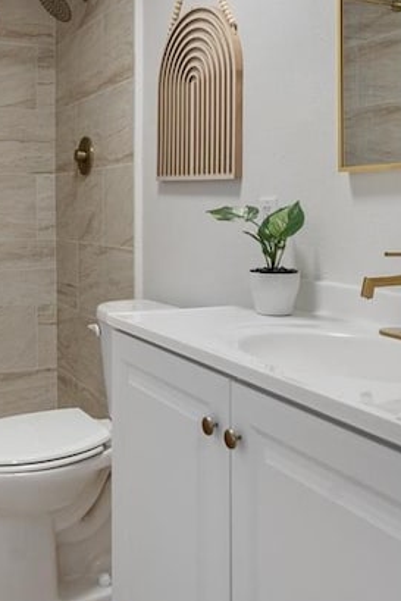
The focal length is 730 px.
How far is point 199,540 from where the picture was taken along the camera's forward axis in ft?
4.49

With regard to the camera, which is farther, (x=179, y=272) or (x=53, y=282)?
(x=53, y=282)

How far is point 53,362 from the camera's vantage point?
11.4 feet

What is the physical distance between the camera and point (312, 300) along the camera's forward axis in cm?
176

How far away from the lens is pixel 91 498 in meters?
2.24

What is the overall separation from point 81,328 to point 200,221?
3.76ft

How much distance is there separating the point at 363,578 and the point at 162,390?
57 cm

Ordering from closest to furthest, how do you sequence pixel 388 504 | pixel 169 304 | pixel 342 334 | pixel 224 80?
pixel 388 504 < pixel 342 334 < pixel 224 80 < pixel 169 304

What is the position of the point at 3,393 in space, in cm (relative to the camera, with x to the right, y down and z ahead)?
(-91, 41, 337)

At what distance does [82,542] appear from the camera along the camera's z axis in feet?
7.49

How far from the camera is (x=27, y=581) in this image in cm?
209

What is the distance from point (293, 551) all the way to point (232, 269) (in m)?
1.03

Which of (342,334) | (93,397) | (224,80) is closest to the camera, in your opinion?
(342,334)

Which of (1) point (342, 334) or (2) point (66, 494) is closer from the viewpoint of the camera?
(1) point (342, 334)

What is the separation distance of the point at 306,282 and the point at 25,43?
2.12 meters

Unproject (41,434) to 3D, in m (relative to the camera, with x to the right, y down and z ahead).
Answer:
(-0.46, 0.37, 2.14)

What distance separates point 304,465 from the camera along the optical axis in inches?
43.0

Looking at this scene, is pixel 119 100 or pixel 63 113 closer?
pixel 119 100

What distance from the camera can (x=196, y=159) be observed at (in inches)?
85.1

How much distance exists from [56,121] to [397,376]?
7.85 feet

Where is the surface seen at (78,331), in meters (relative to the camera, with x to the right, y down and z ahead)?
(-0.54, 0.12, 3.19)

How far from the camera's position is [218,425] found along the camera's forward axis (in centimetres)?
129

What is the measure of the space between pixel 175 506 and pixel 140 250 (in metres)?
1.27
